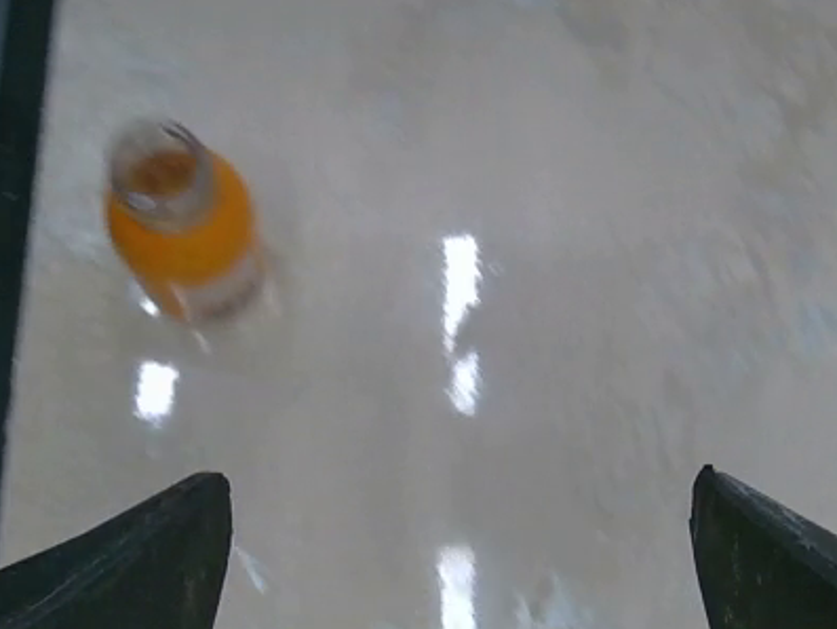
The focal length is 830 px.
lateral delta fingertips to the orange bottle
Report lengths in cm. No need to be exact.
11 cm to the left.

